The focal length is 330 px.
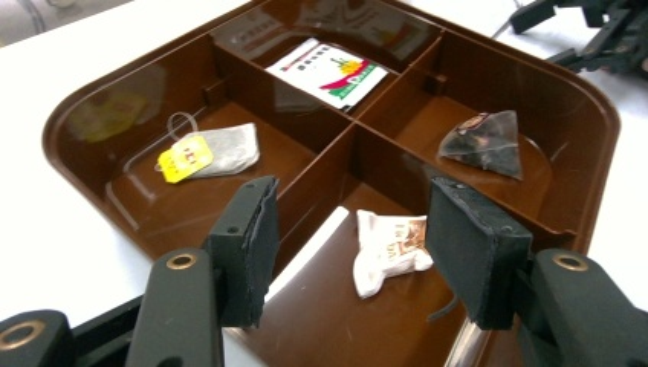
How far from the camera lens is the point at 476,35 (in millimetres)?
242

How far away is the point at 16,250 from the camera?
7.47 inches

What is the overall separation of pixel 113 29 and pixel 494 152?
0.35m

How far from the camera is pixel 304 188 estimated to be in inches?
7.16

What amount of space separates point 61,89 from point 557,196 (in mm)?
374

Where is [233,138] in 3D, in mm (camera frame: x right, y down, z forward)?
(-64, -32, 233)

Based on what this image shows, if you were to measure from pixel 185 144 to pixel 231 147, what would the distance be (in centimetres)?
3.2

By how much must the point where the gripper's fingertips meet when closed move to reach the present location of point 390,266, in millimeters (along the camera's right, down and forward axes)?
(26, 38, 67)

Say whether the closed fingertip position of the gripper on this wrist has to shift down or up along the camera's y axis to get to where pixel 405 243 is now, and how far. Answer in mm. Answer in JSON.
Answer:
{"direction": "down", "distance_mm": 28}

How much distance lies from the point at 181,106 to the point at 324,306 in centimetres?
17.3

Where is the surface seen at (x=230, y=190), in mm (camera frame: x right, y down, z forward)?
(-62, 4, 218)

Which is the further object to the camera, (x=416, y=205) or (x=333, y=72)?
(x=333, y=72)

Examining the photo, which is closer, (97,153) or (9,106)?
(97,153)

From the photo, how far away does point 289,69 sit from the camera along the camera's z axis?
11.25 inches

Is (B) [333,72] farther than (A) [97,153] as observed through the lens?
Yes

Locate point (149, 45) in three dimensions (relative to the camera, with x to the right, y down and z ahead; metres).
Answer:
(-0.163, -0.129, 0.305)

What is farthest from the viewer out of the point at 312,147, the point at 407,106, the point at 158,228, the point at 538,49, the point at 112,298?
the point at 538,49

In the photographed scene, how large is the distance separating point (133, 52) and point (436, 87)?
270mm

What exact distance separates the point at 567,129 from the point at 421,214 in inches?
4.91

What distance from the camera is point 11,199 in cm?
20.8

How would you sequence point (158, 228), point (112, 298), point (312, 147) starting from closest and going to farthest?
1. point (112, 298)
2. point (158, 228)
3. point (312, 147)

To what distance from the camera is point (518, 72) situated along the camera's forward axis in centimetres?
23.8

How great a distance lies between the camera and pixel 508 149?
0.23m

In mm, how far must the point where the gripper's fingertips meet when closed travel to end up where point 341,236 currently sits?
94

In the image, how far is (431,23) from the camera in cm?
25.5

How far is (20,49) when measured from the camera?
29.0 cm

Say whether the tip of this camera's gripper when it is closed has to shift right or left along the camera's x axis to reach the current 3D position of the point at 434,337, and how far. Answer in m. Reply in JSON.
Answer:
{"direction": "right", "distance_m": 0.049}
